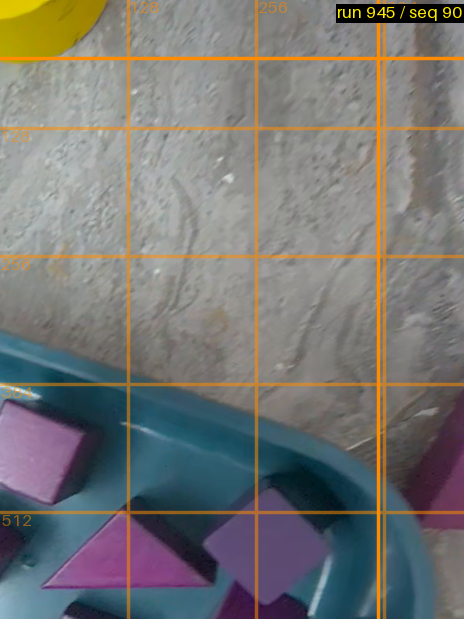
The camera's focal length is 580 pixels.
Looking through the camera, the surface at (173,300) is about 0.226 metres away.
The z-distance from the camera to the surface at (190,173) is 0.234 metres.
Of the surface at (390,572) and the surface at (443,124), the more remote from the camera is the surface at (443,124).
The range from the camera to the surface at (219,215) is 0.231 metres.
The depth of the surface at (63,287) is 0.227 metres.
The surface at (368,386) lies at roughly 0.219 metres from the camera.
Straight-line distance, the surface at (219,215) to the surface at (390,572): 0.138 metres.
